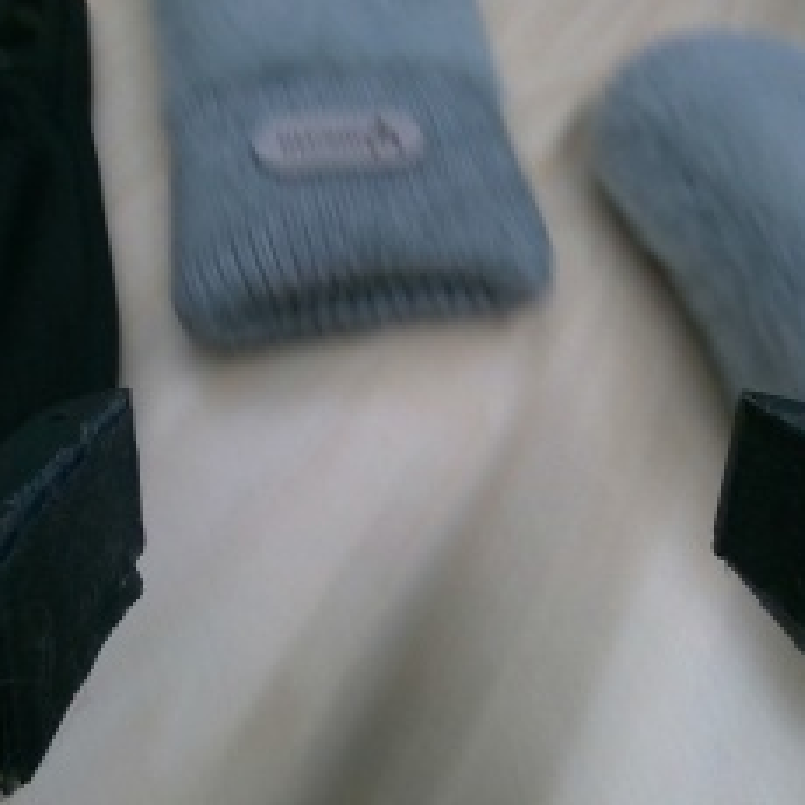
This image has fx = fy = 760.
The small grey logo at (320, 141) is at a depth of 16.8cm.
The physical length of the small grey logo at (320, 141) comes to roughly 3.8cm.
